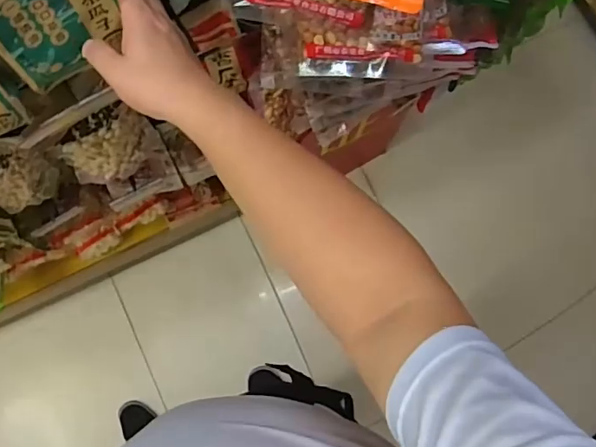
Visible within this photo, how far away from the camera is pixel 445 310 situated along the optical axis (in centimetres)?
37.7

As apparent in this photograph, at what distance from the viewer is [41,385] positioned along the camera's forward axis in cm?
136.9

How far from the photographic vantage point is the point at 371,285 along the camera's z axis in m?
0.37

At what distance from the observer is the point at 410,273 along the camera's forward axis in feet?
1.23

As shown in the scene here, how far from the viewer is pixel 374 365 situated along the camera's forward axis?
36.7cm

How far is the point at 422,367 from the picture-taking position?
322 millimetres

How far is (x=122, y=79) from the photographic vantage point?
0.41 meters

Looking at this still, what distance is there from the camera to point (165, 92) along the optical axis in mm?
407

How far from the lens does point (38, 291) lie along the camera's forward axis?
1.37 m
